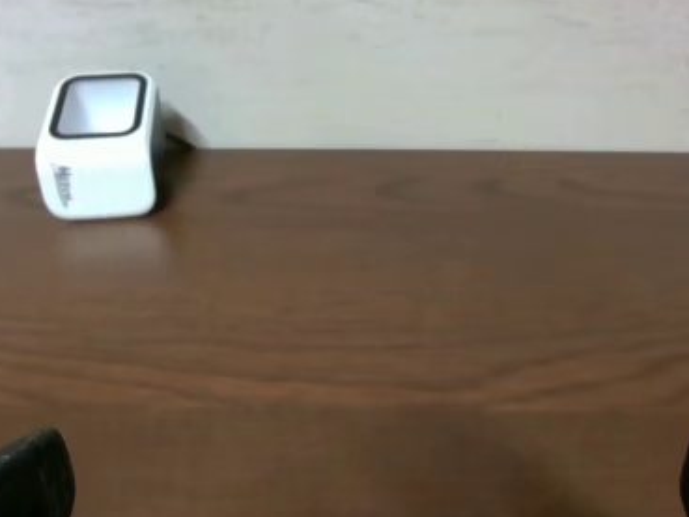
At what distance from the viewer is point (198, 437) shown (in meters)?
0.307

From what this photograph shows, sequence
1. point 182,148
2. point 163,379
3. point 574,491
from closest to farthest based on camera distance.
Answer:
point 574,491, point 163,379, point 182,148

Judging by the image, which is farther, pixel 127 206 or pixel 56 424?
pixel 127 206

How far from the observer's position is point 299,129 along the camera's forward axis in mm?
593

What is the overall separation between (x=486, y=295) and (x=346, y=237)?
0.396 feet

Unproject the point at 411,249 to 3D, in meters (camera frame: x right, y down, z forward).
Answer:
(0.050, -0.007, 0.447)

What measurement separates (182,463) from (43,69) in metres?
0.449

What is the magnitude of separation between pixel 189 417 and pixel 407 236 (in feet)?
0.713

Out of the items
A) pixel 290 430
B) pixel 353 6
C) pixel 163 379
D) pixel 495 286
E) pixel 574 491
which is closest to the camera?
pixel 574 491

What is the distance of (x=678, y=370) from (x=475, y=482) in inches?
5.65

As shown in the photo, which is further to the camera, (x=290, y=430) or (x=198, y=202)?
(x=198, y=202)

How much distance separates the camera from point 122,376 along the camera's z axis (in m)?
0.347

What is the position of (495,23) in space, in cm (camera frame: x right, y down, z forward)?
(13.4, -20.7, 52.7)

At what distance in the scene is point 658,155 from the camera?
567 mm

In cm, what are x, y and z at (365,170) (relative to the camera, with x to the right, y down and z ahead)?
(2.0, -8.1, 56.0)

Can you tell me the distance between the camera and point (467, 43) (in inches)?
21.16

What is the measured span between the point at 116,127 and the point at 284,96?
15.9cm

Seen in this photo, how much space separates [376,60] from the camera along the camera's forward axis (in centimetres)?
55.1

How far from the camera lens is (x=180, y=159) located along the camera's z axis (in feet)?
1.942

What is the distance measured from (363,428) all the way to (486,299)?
0.434 feet

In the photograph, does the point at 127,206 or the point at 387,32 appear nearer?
the point at 127,206

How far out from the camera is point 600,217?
0.474 m

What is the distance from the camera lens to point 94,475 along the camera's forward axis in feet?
0.956
